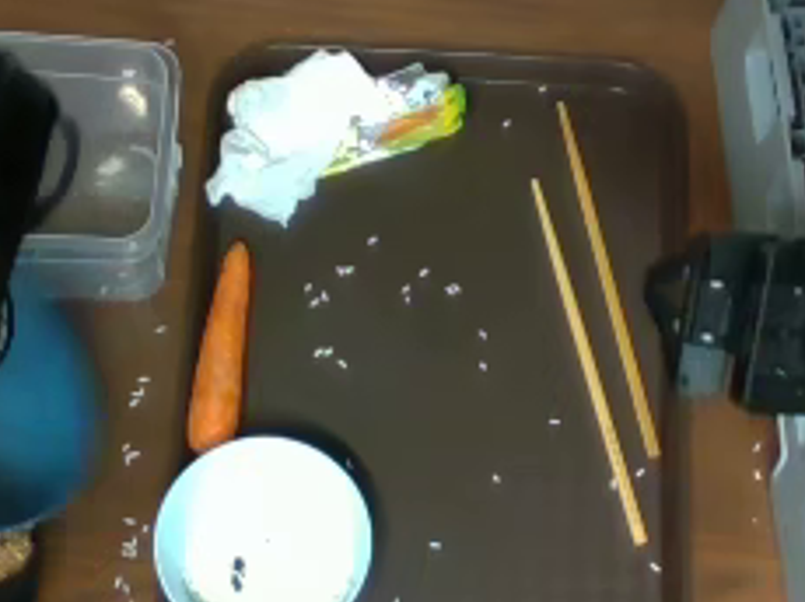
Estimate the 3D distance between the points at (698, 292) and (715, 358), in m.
0.03
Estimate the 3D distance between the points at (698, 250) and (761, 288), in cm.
3.1
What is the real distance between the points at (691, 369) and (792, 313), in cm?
4.6
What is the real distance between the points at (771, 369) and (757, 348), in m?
0.01
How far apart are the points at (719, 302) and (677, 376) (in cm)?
3.4
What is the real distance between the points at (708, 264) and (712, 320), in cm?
2.2
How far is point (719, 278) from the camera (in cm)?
61.2
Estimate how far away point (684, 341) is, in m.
0.62
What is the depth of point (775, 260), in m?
0.59
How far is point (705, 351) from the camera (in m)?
0.63
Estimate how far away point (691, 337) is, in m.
0.62
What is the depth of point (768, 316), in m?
0.60
